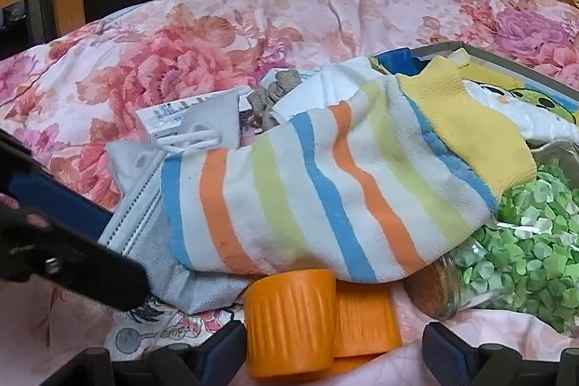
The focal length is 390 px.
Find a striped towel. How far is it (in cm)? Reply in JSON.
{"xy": [366, 188], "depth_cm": 18.4}
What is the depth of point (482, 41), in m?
0.525
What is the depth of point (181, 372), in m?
0.080
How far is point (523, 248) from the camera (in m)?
0.203
